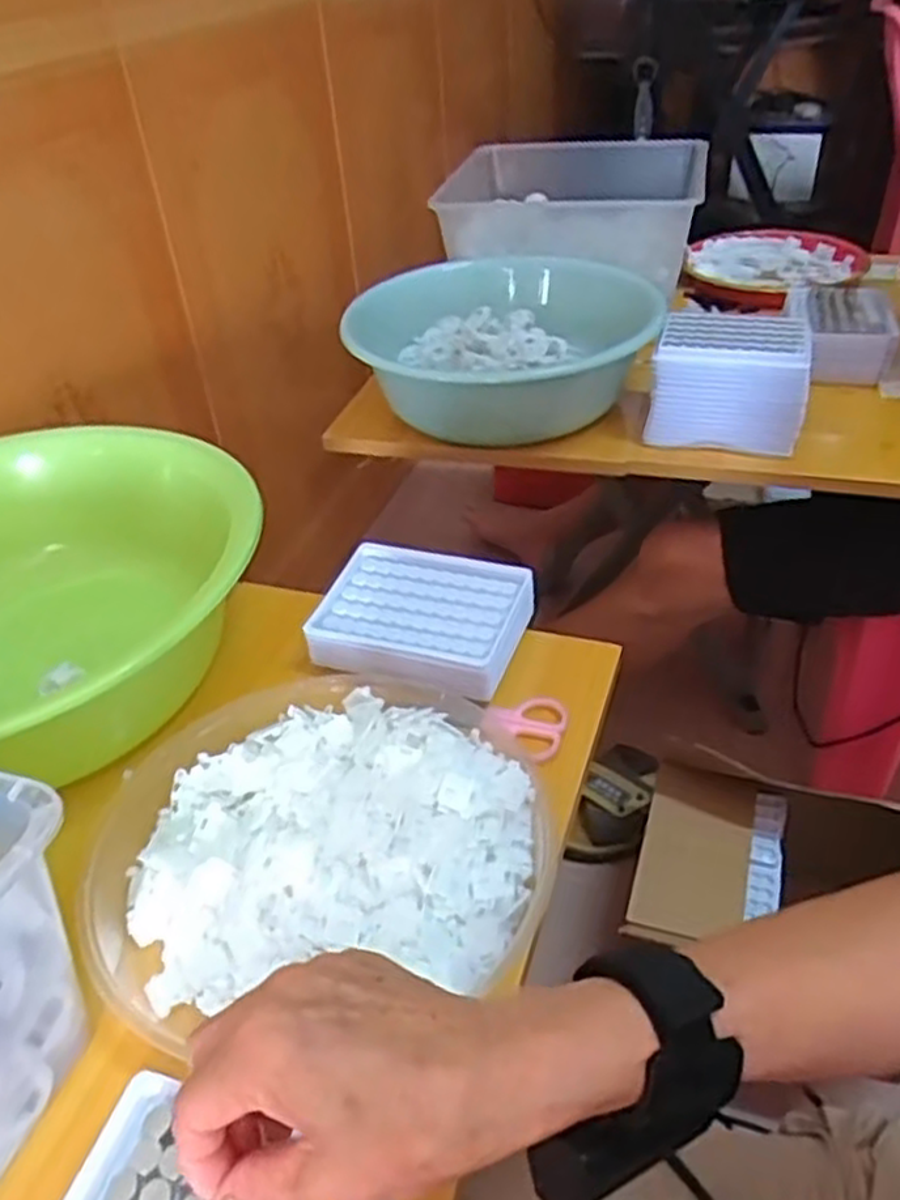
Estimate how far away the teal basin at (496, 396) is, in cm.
85.6
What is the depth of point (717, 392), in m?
0.742
